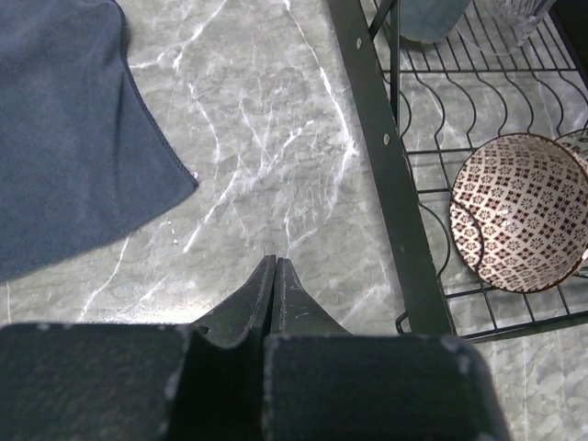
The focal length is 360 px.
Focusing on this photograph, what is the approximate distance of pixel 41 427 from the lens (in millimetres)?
29

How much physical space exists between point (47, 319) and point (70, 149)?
0.131 m

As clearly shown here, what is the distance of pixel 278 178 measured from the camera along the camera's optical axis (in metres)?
0.314

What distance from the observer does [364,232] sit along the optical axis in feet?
1.021

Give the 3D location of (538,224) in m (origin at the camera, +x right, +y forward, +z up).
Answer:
(0.200, 0.289, -0.001)

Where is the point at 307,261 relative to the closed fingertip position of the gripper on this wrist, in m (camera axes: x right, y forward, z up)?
(0.018, 0.145, -0.014)

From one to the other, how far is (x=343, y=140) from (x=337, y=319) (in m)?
0.164

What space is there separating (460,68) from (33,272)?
1.453 ft

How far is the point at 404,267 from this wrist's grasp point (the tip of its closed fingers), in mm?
146

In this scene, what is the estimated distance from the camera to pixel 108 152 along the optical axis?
287 millimetres

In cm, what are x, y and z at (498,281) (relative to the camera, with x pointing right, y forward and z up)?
(16.0, 27.7, -4.6)

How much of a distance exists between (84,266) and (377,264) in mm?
228

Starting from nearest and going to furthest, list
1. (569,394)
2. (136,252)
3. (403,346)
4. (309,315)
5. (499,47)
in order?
(403,346) → (309,315) → (136,252) → (569,394) → (499,47)

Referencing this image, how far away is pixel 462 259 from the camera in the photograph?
31.9cm

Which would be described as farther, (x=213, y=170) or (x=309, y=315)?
(x=213, y=170)

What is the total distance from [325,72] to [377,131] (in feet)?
0.372

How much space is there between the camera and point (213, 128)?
319mm

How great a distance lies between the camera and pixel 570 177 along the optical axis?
0.264m

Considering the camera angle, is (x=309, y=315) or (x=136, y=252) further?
(x=136, y=252)

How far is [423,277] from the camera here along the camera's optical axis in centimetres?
24.3

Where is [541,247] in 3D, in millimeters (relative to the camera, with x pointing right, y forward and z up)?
(198, 284, -20)

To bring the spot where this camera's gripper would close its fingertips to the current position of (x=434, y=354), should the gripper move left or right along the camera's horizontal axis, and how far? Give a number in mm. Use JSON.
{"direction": "right", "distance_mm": 19}

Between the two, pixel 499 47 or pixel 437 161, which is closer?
pixel 437 161

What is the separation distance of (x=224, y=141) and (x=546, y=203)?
27.0 cm

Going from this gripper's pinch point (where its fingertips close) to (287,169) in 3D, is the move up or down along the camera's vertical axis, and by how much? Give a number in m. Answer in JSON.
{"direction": "up", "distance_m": 0.065}

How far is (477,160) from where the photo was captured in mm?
291

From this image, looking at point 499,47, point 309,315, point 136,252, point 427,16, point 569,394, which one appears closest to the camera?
point 309,315
